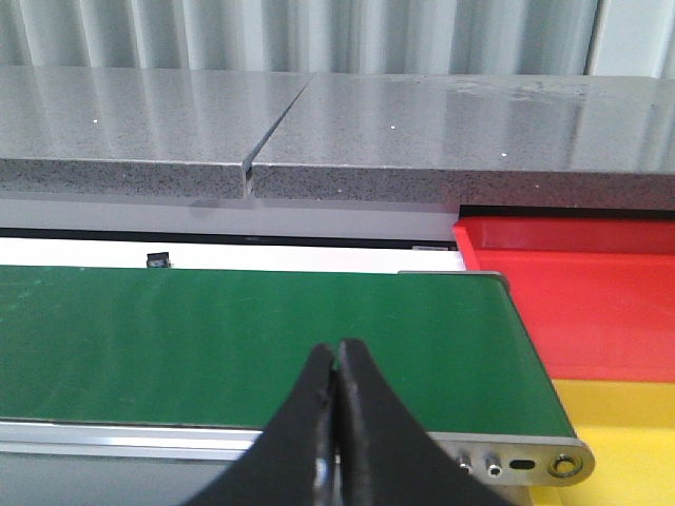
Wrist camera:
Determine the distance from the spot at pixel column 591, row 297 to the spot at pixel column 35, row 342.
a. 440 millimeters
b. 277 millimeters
a
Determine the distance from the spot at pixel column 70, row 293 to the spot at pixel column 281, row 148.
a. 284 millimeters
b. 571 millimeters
a
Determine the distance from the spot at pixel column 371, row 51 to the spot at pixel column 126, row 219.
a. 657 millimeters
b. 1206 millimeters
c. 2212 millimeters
a
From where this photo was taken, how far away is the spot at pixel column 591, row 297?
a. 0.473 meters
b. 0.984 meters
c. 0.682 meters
a
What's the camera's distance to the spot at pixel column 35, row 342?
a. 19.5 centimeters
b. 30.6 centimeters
b
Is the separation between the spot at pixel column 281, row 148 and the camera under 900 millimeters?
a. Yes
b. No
a
